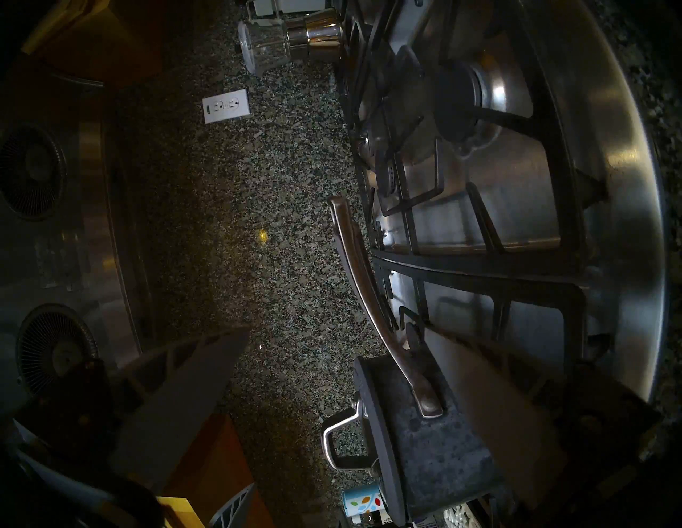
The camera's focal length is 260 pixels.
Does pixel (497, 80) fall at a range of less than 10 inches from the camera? Yes
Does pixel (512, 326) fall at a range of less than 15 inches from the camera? Yes
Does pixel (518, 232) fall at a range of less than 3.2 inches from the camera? No
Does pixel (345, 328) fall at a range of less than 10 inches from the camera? No
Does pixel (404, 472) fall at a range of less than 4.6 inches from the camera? No
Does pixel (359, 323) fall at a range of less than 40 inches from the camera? Yes
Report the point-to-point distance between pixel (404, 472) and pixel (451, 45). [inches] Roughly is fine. 12
